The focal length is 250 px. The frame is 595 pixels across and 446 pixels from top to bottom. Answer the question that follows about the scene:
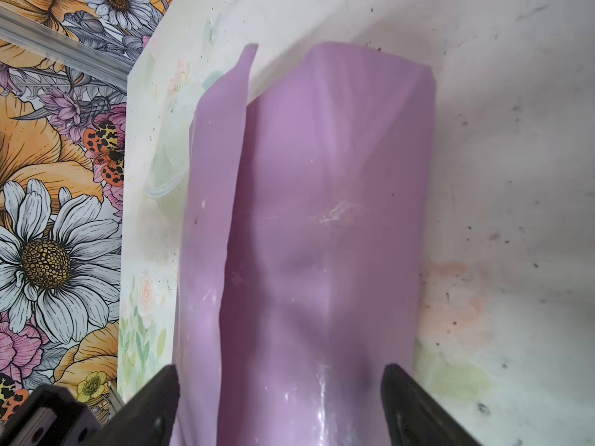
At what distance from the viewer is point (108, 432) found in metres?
0.056

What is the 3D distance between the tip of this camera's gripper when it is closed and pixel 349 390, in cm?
3.2

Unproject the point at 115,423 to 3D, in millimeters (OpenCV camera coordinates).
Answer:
(-48, 49, 59)

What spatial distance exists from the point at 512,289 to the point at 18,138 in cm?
79.9

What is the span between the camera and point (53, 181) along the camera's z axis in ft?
1.723

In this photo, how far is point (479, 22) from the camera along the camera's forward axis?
14.2 cm

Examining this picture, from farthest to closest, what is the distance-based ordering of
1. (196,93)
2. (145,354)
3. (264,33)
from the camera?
(145,354) > (196,93) > (264,33)

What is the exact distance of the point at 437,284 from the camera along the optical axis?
0.142m

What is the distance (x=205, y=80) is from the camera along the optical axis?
33.5cm

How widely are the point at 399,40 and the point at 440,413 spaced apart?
0.186 metres

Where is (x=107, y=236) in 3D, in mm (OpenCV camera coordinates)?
(-479, 32, 593)

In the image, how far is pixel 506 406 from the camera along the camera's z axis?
12.0 cm

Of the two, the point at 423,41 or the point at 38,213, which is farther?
the point at 38,213

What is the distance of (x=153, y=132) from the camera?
46.1 cm

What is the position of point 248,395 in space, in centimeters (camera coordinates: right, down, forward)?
(-2.6, 8.4, 12.4)

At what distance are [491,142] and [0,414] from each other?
0.840 m

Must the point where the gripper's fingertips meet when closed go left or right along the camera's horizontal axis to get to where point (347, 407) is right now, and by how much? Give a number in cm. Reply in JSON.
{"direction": "right", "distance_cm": 2.8}

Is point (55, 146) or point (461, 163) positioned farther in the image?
point (55, 146)

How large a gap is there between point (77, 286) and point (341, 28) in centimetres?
69.8

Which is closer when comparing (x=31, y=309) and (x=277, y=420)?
(x=277, y=420)

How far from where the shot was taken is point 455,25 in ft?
0.488

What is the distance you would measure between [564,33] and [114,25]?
0.713 meters

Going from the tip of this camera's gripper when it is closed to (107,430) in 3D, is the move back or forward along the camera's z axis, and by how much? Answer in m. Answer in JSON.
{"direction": "back", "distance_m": 0.034}

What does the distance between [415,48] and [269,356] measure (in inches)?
7.29

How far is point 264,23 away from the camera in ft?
0.849

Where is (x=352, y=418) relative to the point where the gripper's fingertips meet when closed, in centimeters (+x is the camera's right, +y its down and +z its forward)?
(3.0, 1.9, 0.8)

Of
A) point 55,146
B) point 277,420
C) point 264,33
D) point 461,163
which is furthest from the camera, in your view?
point 55,146
